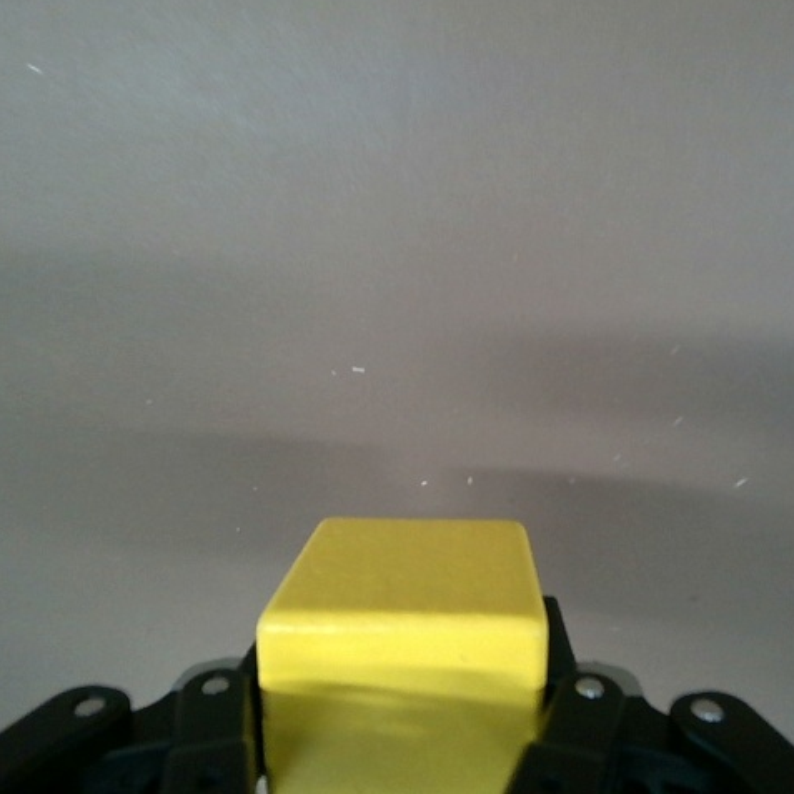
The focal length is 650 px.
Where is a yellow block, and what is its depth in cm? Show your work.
Location: (401, 635)
Opposite edges: (258, 656), (546, 656)
Size in the image = 546 - 258 = 288 px
Physical size ≈ 5.2 cm
Distance from the camera = focal length · physical size / size in the image = 650 · 5.2 / 288 = 11.7 cm
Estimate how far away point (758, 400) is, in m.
0.236
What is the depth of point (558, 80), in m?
0.211
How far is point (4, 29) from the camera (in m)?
0.216
